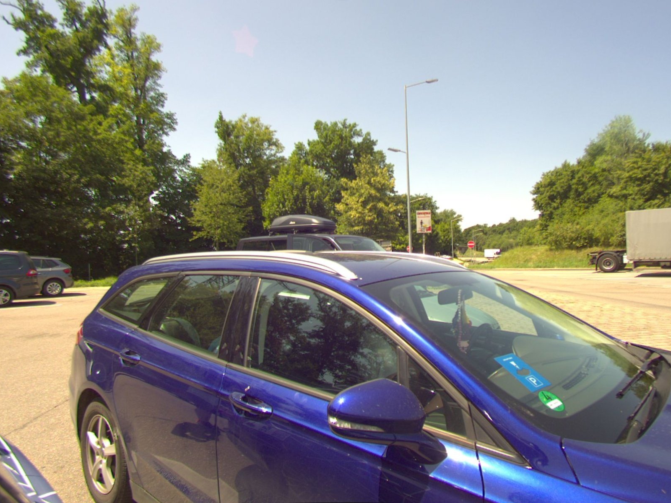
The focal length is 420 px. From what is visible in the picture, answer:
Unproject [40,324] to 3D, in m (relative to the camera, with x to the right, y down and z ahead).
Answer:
(-6.65, 1.60, 9.60)

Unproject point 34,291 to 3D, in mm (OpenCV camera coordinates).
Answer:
(-9558, 1224, 13519)

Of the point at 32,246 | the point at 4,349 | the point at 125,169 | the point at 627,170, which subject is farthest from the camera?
the point at 627,170

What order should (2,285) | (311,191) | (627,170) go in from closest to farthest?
(2,285), (311,191), (627,170)

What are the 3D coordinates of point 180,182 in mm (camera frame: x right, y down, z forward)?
(-14673, -6340, 40198)

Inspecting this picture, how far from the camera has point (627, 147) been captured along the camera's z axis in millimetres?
45718

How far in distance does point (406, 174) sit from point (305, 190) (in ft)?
37.8

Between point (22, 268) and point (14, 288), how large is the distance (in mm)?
645

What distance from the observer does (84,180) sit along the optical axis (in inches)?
1001

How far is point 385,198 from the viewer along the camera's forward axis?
80.3ft

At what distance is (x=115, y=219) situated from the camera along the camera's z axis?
1158 inches

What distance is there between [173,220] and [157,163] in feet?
23.4

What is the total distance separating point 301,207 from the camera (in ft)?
113

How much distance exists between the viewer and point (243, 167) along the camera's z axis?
47744 mm

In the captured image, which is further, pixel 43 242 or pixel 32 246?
pixel 32 246

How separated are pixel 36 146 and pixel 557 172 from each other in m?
48.6

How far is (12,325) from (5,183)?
23.2 meters

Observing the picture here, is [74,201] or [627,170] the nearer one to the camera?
[74,201]

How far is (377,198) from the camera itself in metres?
24.8

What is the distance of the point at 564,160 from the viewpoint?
47.3 metres

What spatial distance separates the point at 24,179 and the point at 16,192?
959 mm

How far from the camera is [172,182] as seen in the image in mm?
39521

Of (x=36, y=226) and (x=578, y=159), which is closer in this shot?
(x=36, y=226)
